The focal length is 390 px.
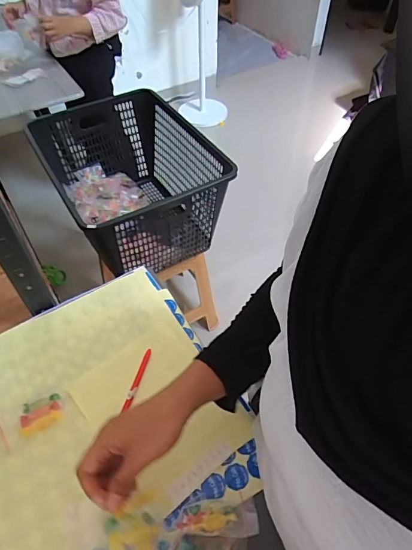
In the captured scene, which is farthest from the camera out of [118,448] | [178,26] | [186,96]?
[186,96]

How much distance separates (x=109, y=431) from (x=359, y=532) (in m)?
0.234

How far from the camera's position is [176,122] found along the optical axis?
1.111 m

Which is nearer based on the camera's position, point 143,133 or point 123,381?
point 123,381

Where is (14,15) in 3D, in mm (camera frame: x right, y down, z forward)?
(-572, -774, 1179)

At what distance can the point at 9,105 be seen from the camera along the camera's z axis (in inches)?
45.20

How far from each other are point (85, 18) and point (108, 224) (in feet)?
2.416

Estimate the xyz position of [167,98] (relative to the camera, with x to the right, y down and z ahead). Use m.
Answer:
(-0.221, -1.026, 2.295)

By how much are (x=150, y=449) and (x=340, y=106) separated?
2.627 m

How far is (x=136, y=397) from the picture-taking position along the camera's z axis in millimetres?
513

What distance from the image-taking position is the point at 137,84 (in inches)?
83.75

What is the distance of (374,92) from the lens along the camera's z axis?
2.144m

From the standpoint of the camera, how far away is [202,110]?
2.260 meters

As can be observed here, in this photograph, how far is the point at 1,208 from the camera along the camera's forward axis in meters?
0.461

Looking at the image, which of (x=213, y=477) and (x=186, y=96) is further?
(x=186, y=96)

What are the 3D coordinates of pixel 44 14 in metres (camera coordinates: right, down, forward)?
(-0.470, -0.757, 1.148)

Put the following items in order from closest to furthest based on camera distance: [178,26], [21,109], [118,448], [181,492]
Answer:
[118,448] < [181,492] < [21,109] < [178,26]

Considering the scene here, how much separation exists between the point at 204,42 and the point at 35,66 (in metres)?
1.214

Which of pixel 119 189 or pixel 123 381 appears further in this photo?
pixel 119 189

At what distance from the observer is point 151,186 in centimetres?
132.7

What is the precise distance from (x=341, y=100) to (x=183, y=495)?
262.9 cm

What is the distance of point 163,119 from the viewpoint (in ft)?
3.809

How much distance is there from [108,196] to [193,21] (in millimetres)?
1332
